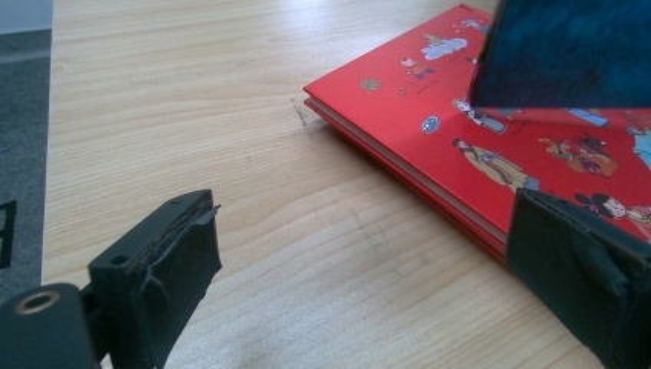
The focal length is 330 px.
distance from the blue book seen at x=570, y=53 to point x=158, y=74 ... 10 inches
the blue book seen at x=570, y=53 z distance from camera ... 7 inches
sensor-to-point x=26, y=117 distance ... 42 inches
